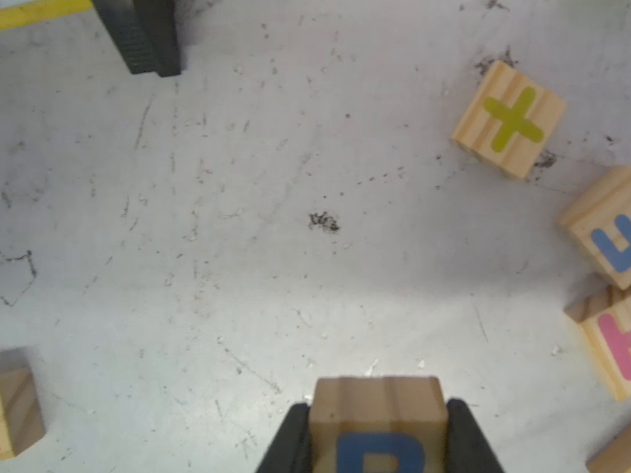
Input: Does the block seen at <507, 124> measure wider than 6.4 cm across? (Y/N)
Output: N.
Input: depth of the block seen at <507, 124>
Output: 13.9 cm.
